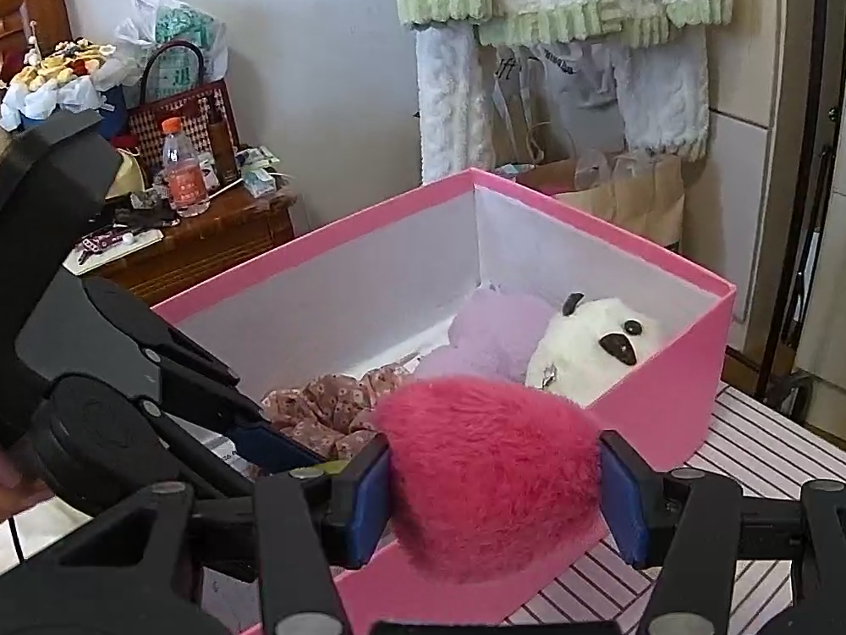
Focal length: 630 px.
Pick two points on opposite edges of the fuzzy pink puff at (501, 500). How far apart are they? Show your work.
Actual span ~ 4.7 cm
Endpoints: (478, 377), (515, 572)
Span in pixels = sqrt((515 - 478)**2 + (572 - 377)**2) = 198 px
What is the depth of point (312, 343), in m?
0.382
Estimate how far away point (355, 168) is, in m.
1.492
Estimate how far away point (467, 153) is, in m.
0.963
